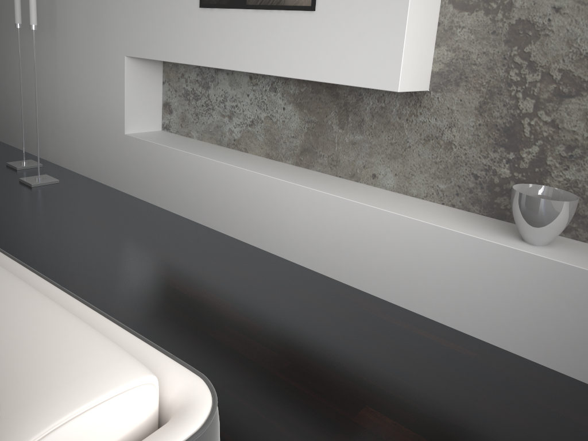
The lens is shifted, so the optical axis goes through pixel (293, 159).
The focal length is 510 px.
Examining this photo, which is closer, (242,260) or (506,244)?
(506,244)

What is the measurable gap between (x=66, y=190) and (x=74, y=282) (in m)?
1.32

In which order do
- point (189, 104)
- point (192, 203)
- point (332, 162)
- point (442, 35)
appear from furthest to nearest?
point (189, 104)
point (192, 203)
point (332, 162)
point (442, 35)

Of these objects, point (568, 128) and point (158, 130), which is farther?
point (158, 130)

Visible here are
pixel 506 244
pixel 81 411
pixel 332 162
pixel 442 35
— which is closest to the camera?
pixel 81 411

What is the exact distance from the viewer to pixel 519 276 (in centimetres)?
178

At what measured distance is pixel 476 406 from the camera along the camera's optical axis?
1530mm

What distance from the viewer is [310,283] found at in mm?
2230

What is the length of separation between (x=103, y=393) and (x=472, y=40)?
76.8 inches

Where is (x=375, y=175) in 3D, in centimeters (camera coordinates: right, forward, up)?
(39, 241, -7)

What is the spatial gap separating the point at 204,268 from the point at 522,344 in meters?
1.33

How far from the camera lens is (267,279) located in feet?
7.34

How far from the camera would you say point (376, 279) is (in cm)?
215

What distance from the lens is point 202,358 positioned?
5.43ft

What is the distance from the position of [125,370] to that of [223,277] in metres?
1.76

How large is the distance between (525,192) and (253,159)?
1412mm

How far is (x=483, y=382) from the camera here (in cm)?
164

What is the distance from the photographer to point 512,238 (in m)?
1.87

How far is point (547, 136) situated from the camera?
6.29ft

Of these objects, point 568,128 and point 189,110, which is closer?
point 568,128

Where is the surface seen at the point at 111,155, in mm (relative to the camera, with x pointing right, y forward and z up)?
(-1198, 3322, 26)

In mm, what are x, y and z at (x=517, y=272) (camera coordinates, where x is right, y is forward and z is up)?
(786, 1778, -396)

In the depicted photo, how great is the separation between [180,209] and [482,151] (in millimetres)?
1699
